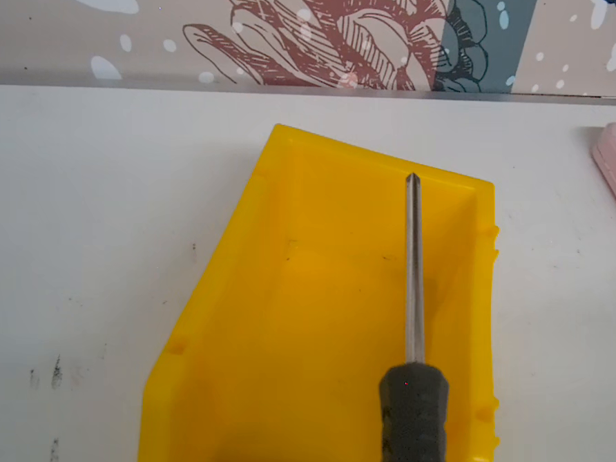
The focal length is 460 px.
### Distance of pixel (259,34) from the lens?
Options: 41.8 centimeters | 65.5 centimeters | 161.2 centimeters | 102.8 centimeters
41.8 centimeters

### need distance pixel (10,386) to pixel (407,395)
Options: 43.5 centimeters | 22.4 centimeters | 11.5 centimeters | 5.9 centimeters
22.4 centimeters

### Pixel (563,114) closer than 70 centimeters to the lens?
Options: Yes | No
Yes

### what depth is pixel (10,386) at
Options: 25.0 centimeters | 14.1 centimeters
25.0 centimeters

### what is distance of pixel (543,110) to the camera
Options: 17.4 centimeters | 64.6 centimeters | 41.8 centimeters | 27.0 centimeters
41.8 centimeters

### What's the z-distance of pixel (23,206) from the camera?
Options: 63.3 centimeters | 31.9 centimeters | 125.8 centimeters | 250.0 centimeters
31.9 centimeters

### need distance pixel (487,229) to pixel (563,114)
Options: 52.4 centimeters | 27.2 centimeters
27.2 centimeters

